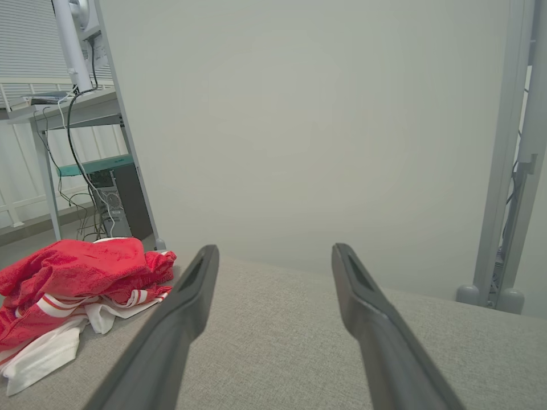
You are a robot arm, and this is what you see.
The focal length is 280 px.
What's the z-distance of pixel (168, 79) from the camera? (Unit: meters) No need to be exact.
0.76
Let me know whether pixel (435, 49) is farther from the camera than 0.7 metres. (Y/N)
N.
Which is closer to where the photo was taken from, pixel (287, 314) or pixel (345, 85)?
pixel (287, 314)
How far back from the lens is pixel (196, 327)? (Unit: meters) No need to be exact.
0.08
Please estimate how far pixel (14, 381) lies from pixel (287, 381). (Unit: meters) No need to be exact.
0.26
Pixel (196, 327) and pixel (435, 49): distance? (Unit: meters) No need to be exact.
0.58
What's the range from the camera to pixel (14, 381)? (Unit: meters) No need to be exact.
0.25
How much distance separates the camera from pixel (287, 381)? (Unit: meters) No need to be exact.
0.24
